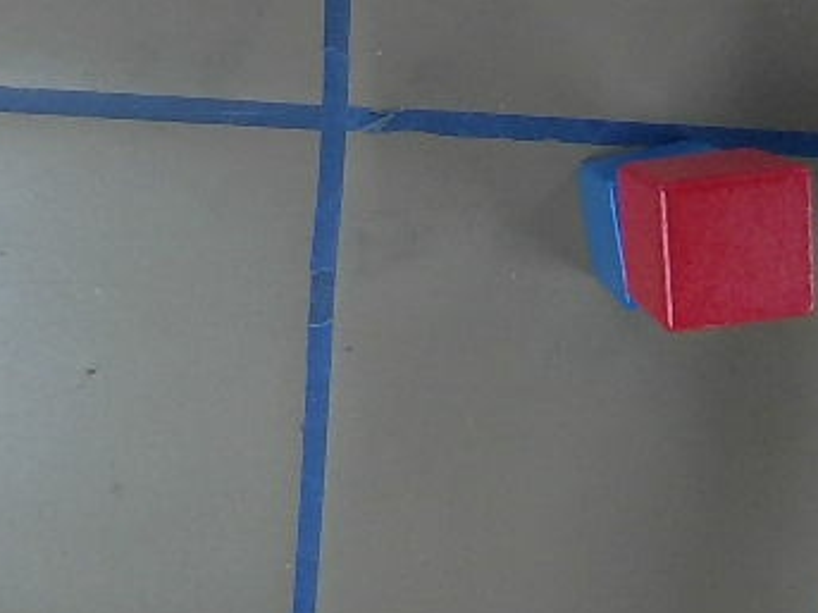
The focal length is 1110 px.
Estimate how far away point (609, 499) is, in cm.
47.4
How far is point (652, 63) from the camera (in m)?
0.43
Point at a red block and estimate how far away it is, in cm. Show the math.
Pixel: (716, 223)
Edge pixels: (626, 248), (811, 229)
Size in the image = √((811 − 626)² + (248 − 229)²) = 186 px
Actual size ≈ 5.9 cm
Distance from the camera = focal length × actual size ÷ size in the image = 1110 × 5.9 ÷ 186 = 35.2 cm
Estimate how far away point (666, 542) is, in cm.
47.9
